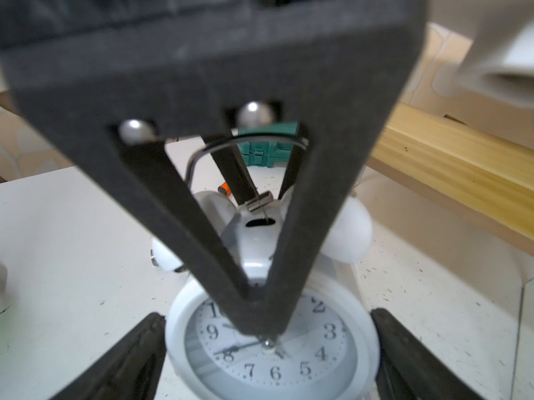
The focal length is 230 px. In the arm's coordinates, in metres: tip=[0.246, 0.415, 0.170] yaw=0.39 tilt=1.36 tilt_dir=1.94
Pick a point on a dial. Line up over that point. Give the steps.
Dial: at (270, 362)
Going straight down, the gripper lands at: (264, 326)
Offset right in the image ≈ 0.004 m
Offset up in the image ≈ -0.008 m
Image right, in the arm's axes = (cos(yaw), sin(yaw)) = (cos(0.39), sin(0.39)) = (0.925, 0.380)
Image up, in the arm's axes = (-sin(yaw), cos(yaw)) = (-0.380, 0.925)
Move = offset right × image right + offset up × image up = 0.004 × (0.925, 0.380) + (-0.008) × (-0.380, 0.925) = (0.007, -0.006) m
Target = tip + move = (0.246, 0.415) + (0.007, -0.006) = (0.253, 0.409) m
Length of the move = √(0.007² + (-0.006)²) = 0.009 m
Lined up to begin with (within 0.02 m)? 0.009 < 0.02, so yes
